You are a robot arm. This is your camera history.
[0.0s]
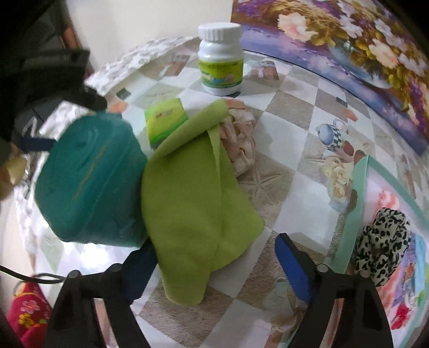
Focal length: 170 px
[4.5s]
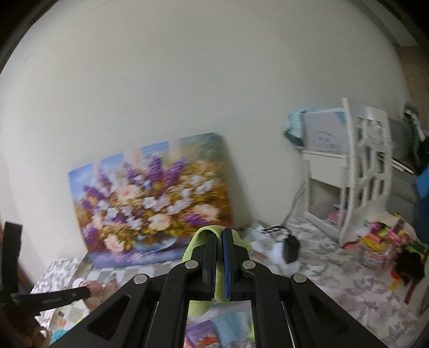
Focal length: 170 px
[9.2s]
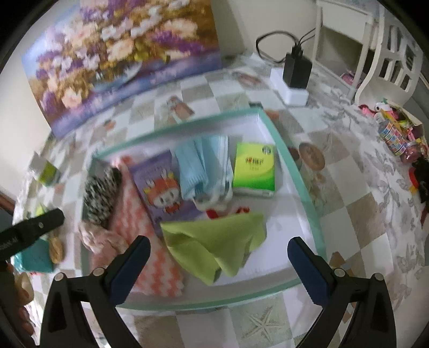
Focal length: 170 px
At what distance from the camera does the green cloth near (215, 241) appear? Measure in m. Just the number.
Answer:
0.124
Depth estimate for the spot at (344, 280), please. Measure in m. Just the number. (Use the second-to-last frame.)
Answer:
0.294
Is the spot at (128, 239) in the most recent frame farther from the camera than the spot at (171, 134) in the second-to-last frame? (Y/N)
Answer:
N.
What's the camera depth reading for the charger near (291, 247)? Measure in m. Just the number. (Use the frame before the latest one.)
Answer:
0.373
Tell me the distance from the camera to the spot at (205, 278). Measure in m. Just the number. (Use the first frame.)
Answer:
0.107
